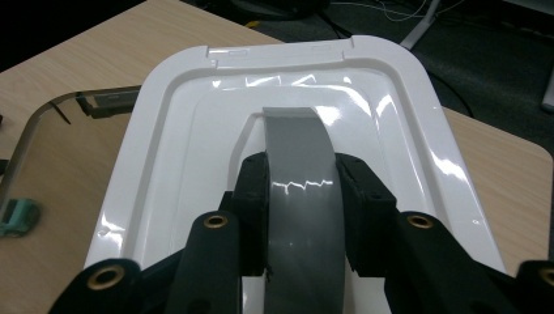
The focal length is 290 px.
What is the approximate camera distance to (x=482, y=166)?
0.39m

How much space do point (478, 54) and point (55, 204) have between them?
2.05m

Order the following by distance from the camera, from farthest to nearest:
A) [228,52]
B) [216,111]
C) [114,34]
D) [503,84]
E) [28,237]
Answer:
1. [503,84]
2. [114,34]
3. [28,237]
4. [228,52]
5. [216,111]

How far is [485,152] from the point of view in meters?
0.41

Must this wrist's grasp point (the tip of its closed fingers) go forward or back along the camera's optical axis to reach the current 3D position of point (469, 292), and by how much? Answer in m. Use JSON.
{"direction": "back", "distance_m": 0.064}

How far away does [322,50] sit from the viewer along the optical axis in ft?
0.58

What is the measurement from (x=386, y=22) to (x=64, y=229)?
1978 mm

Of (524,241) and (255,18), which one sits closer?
(524,241)

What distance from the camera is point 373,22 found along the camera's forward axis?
178.7cm

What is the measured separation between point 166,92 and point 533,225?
1.419 ft

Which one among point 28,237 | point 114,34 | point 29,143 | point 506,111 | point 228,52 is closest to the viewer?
point 228,52

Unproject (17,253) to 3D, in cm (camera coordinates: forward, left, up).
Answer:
(30.2, 27.7, -10.3)

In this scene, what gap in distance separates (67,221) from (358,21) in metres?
1.89

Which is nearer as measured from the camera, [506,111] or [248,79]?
[248,79]

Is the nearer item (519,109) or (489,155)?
(489,155)

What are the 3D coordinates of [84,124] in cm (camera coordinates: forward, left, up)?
(40.9, 27.8, 4.6)

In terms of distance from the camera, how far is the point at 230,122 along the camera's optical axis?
149 mm

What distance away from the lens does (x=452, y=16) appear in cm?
187.6

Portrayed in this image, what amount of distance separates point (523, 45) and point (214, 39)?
204.3 centimetres

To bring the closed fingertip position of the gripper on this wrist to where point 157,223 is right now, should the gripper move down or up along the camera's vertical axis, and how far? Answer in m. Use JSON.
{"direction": "down", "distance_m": 0.020}

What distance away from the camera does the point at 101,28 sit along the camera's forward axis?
554 millimetres

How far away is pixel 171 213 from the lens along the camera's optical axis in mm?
117

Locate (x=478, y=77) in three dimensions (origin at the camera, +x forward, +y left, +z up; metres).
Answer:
(1.510, -1.085, 0.423)

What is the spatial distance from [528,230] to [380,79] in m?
0.33

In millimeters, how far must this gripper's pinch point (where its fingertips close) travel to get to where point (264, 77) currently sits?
81

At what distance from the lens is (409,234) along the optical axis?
64 mm

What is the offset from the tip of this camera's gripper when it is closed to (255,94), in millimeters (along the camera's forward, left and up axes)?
(51, 21, 42)
